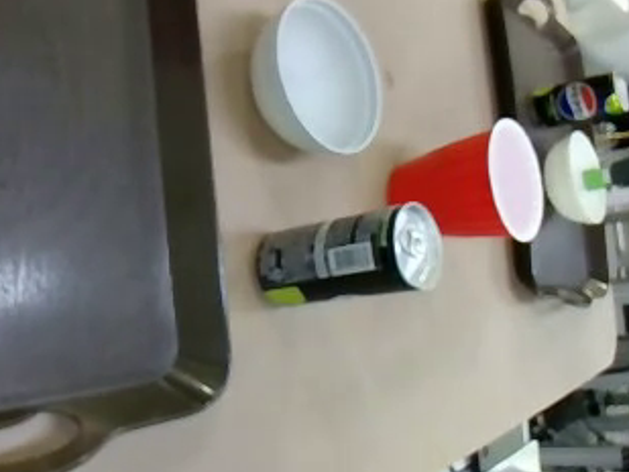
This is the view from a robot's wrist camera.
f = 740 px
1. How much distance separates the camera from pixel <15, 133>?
Approximately 360 mm
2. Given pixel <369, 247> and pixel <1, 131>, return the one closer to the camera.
Pixel <1, 131>
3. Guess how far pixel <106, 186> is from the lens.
Approximately 406 mm
